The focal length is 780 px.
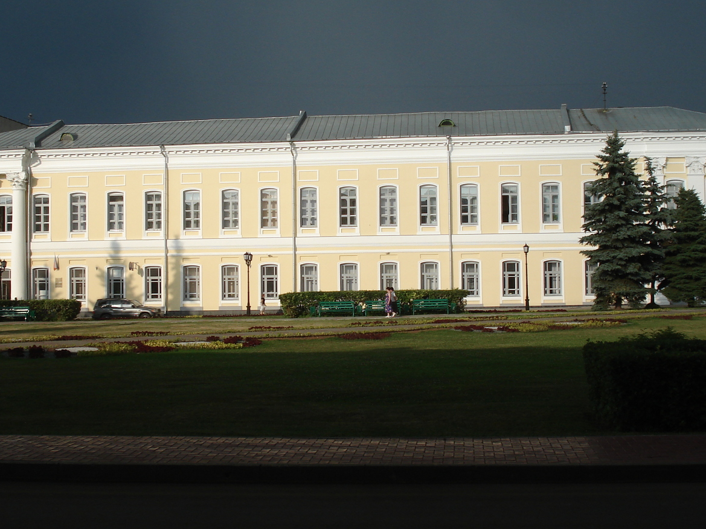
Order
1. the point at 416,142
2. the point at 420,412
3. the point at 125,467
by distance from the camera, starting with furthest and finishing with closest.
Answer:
1. the point at 416,142
2. the point at 420,412
3. the point at 125,467

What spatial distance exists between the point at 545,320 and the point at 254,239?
21871 millimetres

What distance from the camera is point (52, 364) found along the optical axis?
1640 cm

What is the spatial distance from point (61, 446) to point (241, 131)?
1611 inches

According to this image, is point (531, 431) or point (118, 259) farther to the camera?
point (118, 259)

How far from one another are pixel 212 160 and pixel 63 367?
1209 inches

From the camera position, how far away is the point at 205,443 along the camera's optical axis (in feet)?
27.3

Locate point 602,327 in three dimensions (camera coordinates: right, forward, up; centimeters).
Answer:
(721, 2276, -183)

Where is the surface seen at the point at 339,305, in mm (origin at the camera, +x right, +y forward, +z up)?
(-644, 38009, -1983)

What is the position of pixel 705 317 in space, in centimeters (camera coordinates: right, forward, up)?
(1182, 2638, -178)

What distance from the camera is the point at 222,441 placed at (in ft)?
27.6

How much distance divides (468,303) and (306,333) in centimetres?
2088

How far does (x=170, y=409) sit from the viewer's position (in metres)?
10.5

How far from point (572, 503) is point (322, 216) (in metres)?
38.7

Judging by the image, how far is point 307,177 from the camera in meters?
44.8

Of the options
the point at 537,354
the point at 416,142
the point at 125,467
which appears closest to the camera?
the point at 125,467

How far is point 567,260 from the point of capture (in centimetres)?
4346

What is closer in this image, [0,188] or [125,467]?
[125,467]

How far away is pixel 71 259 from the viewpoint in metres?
46.0

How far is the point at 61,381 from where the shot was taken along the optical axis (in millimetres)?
13518

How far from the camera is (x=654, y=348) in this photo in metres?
9.09

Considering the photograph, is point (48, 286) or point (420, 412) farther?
point (48, 286)

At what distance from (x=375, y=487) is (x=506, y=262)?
3767 centimetres
